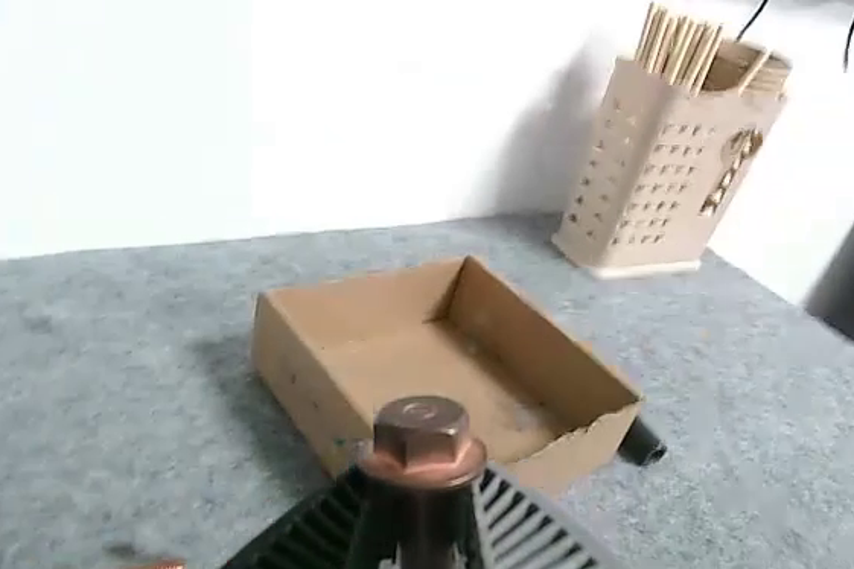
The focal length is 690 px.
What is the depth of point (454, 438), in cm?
11.2
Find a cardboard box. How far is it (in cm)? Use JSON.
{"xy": [440, 327], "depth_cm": 45.9}
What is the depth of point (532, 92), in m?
0.556
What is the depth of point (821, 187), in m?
0.879
